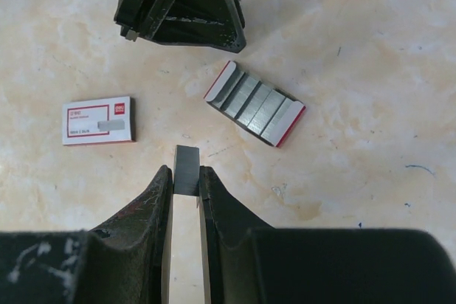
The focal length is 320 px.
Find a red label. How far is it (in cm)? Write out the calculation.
Position in the image: (98, 121)
Edge pixels: (96, 99), (99, 143)
Apparent span = √((99 - 96)² + (143 - 99)²) = 44 px
Real span ≈ 4.0 cm
Depth = focal length · real span / apparent span = 320 · 4.0 / 44 = 29.1 cm
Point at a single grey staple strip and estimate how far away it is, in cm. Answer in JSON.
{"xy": [186, 162], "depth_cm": 16.1}
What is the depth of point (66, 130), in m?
0.288
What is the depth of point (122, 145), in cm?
28.6
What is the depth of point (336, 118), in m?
0.244
